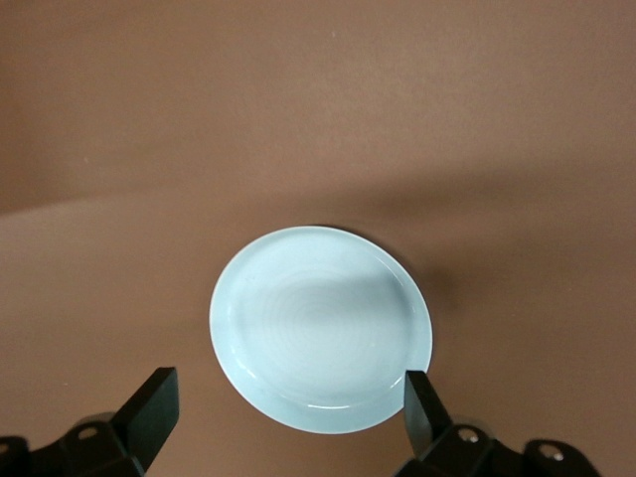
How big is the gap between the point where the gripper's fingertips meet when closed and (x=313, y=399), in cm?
20.2

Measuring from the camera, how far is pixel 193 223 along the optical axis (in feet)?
1.096

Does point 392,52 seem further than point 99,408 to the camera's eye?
No

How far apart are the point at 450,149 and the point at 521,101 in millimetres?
55

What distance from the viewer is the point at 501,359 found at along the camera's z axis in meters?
0.306

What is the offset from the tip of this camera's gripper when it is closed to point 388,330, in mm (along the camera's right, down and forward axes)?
(66, 15, 153)

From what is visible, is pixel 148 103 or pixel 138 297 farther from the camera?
pixel 138 297

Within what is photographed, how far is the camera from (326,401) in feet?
1.129

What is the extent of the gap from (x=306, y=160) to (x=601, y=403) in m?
0.299

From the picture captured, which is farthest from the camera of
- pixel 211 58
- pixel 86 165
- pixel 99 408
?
pixel 99 408

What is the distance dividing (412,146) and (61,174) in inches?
12.35

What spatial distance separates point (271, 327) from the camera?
339mm

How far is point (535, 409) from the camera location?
12.20 inches

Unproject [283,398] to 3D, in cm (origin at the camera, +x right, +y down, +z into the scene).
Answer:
(-3.4, 14.6, 35.2)

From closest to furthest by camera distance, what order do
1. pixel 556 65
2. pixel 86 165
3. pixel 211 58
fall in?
pixel 556 65 < pixel 211 58 < pixel 86 165

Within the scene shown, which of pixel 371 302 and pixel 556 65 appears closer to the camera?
pixel 556 65

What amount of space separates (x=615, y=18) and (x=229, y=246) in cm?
31.5

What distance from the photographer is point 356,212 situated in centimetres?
30.3

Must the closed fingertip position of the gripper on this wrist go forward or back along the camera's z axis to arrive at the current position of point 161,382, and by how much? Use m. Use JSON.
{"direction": "back", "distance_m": 0.028}

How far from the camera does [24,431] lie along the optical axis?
1.444ft

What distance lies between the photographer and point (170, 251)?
1.134ft

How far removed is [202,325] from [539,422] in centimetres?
30.1

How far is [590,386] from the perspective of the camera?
296 millimetres

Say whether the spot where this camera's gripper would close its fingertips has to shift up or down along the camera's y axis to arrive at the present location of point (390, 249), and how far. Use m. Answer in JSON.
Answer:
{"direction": "up", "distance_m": 0.052}

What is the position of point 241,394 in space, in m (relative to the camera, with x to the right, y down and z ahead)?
(-0.071, 0.140, 0.348)

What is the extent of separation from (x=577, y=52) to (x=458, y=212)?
4.98 inches

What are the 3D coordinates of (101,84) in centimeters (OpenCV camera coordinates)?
(-18.5, -13.1, 32.2)
